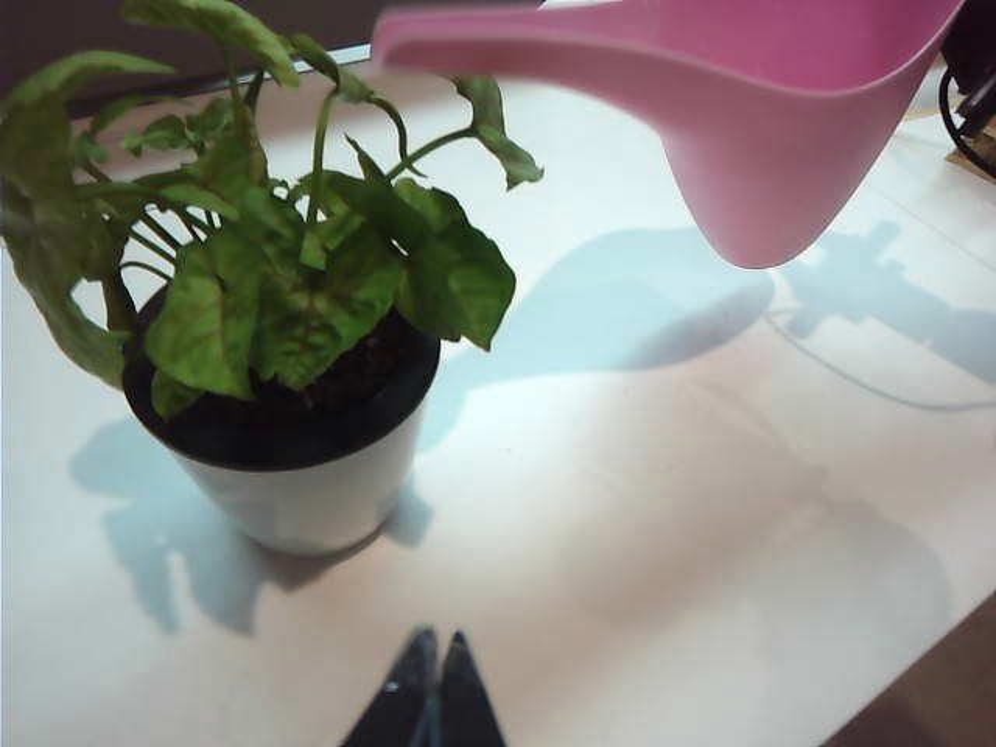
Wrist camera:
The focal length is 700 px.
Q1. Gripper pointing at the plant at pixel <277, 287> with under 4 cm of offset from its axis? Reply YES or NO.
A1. NO

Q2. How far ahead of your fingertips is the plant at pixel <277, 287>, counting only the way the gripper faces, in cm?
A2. 14.5 cm

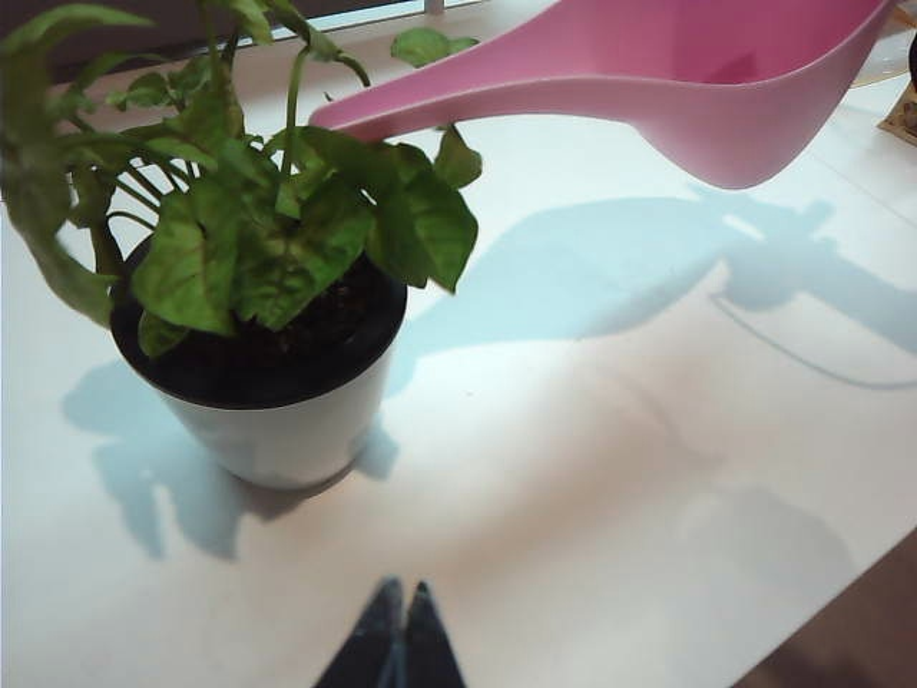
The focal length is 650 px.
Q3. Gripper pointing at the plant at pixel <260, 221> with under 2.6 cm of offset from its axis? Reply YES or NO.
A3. NO

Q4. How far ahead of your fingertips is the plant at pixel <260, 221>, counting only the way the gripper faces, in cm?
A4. 14.9 cm

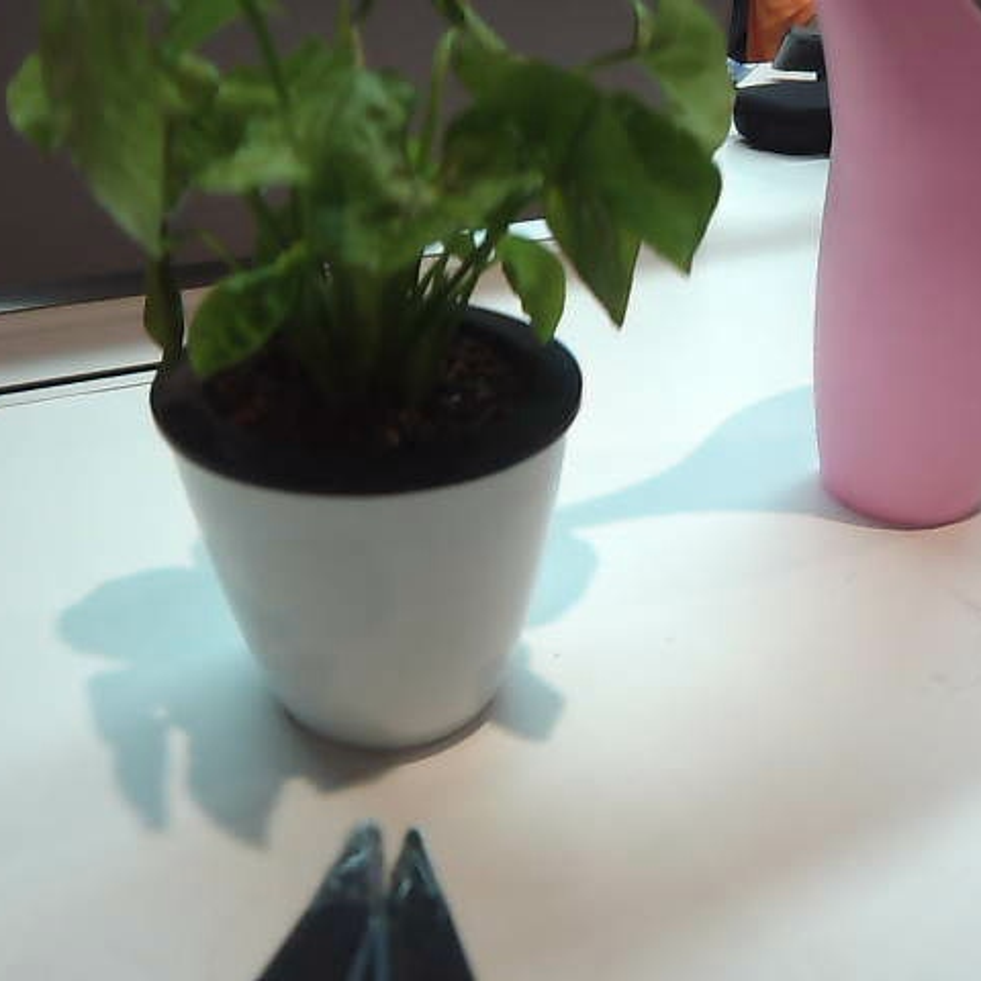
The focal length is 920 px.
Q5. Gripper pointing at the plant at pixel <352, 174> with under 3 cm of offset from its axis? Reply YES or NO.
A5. NO

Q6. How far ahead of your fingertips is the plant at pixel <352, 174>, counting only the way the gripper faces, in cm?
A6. 15.4 cm

